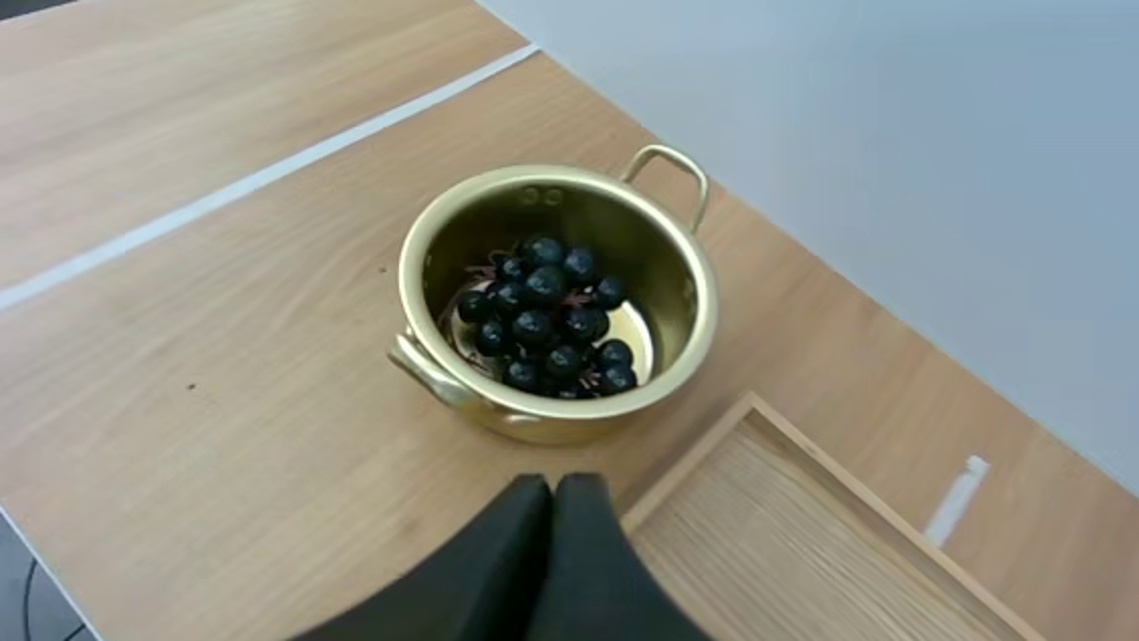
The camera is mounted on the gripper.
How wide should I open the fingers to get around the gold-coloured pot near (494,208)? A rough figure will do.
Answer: Around 156 mm, I'd say.
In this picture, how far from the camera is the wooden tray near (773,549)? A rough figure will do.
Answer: Roughly 405 mm.
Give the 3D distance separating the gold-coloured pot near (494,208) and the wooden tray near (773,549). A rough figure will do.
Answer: It comes to 240 mm.
